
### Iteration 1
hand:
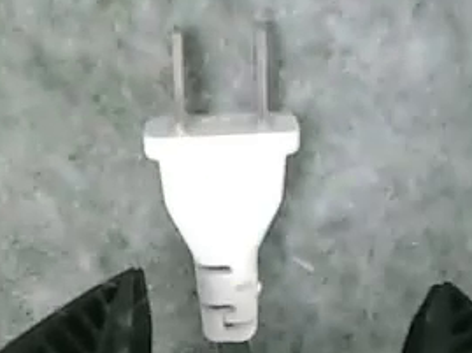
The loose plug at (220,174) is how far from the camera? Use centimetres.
13.9 centimeters

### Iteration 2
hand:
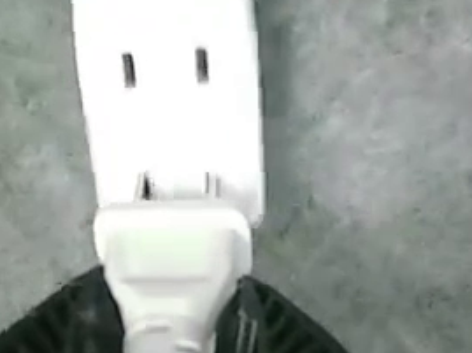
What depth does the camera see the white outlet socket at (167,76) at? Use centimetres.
13.6 centimeters
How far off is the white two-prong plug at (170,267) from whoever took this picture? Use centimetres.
12.3 centimeters
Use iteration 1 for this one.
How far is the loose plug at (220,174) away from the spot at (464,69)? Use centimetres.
4.6 centimeters
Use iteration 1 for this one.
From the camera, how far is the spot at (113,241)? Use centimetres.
14.4 centimeters
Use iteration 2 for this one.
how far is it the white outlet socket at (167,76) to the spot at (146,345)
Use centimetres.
4.5 centimeters
